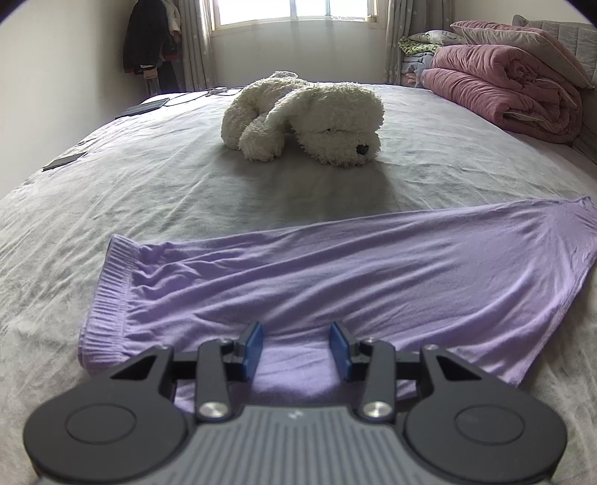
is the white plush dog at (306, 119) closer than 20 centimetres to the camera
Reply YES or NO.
NO
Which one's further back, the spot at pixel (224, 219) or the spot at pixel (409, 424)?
spot at pixel (224, 219)
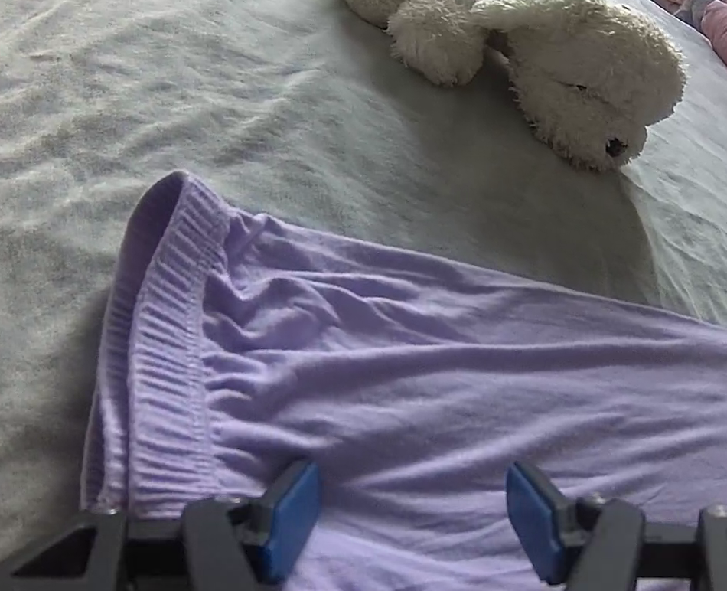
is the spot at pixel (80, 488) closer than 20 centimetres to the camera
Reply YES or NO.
YES
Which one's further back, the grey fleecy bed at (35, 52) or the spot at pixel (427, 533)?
grey fleecy bed at (35, 52)
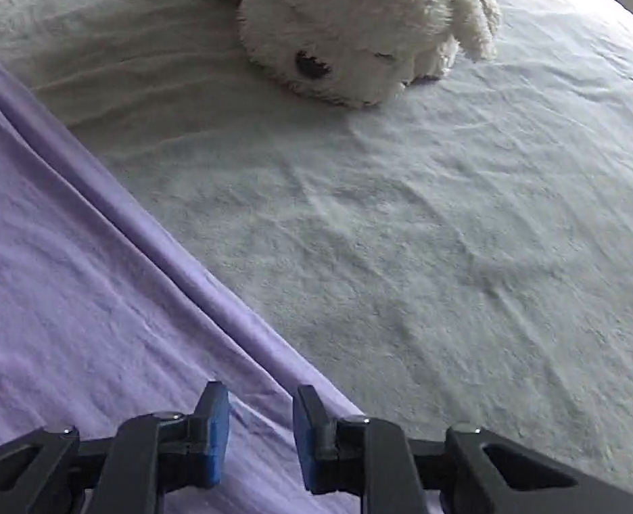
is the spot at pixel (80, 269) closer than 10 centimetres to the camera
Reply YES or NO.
NO
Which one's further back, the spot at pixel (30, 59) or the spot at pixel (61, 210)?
spot at pixel (30, 59)
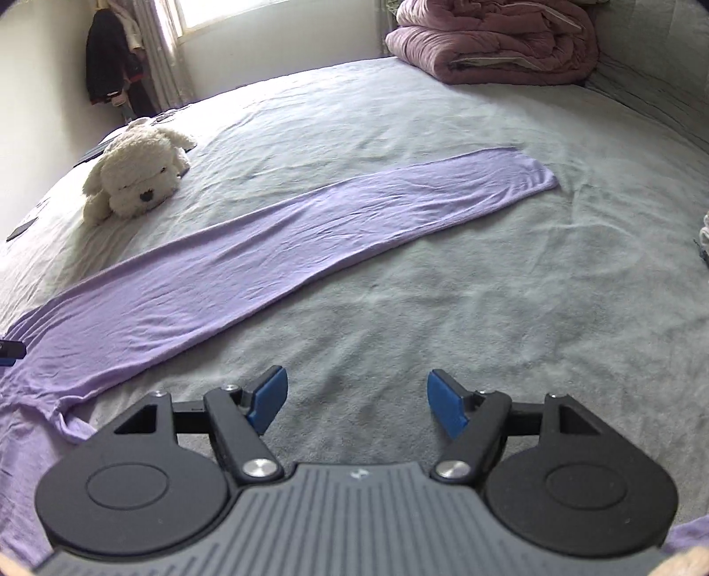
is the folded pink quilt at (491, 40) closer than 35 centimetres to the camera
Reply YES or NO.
NO
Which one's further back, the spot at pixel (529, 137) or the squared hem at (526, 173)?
spot at pixel (529, 137)
